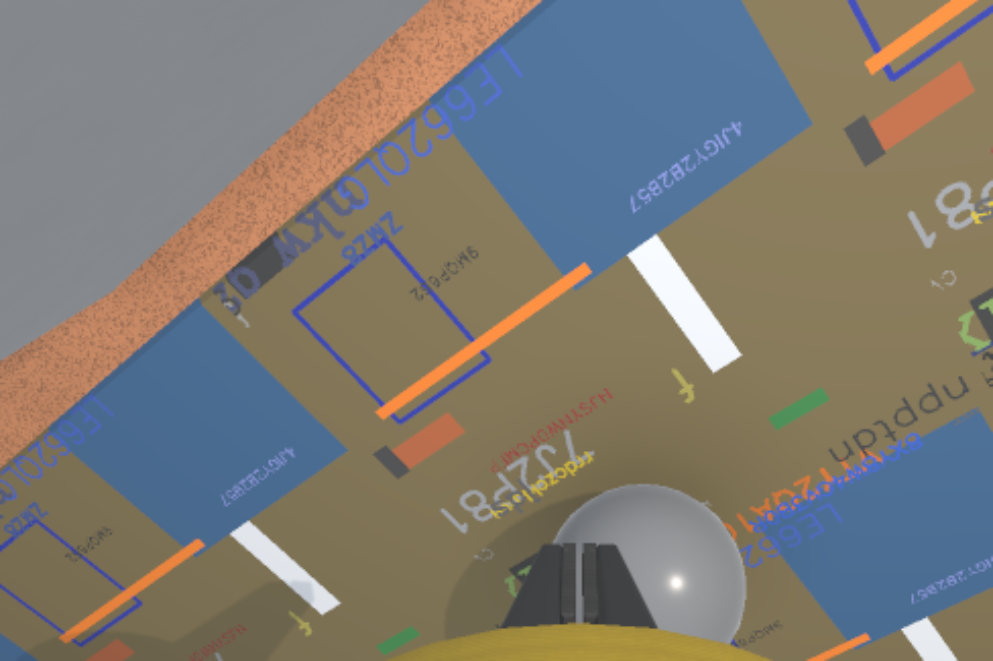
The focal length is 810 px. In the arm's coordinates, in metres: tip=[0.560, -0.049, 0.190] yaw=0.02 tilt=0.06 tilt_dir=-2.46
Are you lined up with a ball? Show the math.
Ball: pixel (666, 558)
Where the gripper would land: (596, 332)
Gap right in the image: about 0.019 m
Gap up in the image: about -0.041 m
Image right, in the arm's axes = (cos(yaw), sin(yaw)) = (cos(0.02), sin(0.02)) = (1.000, 0.020)
Image up, in the arm's axes = (-sin(yaw), cos(yaw)) = (-0.020, 1.000)
Move = gap right * image right + gap up * image up = 0.019 * (1.000, 0.020) + (-0.041) * (-0.020, 1.000) = (0.020, -0.041) m
Goal = tip + move = (0.560, -0.049) + (0.020, -0.041) = (0.580, -0.090) m
Distance to move = sqrt(0.020^2 + (-0.041)^2) = 0.046 m
Lined up (within 0.02 m)? 0.046 >= 0.02, so no
